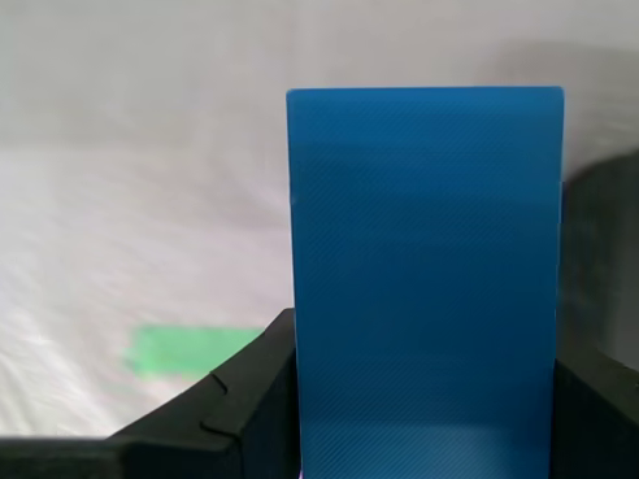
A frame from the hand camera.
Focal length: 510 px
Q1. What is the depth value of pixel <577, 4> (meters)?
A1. Seen from the camera, pixel <577, 4> lies at a depth of 0.187 meters.

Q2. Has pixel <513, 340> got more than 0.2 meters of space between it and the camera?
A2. no

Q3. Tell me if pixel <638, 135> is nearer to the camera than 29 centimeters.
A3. yes

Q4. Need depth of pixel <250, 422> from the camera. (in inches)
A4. Seen from the camera, pixel <250, 422> lies at a depth of 2.4 inches.

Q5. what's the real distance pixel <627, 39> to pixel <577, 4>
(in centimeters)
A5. Measured in 3D, the distance from pixel <627, 39> to pixel <577, 4> is 2.4 centimeters.

